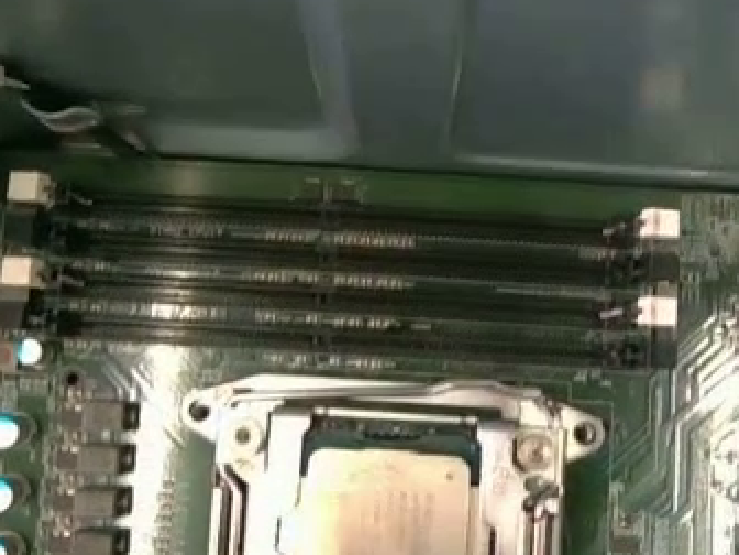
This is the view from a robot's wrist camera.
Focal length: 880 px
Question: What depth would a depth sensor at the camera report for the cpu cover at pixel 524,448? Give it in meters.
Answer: 0.204

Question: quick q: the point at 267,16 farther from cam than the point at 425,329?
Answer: Nope

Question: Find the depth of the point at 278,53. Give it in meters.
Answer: 0.167

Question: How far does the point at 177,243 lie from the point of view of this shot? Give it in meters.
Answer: 0.218

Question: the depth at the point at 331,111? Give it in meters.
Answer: 0.194

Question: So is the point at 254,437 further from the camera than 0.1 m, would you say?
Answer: Yep

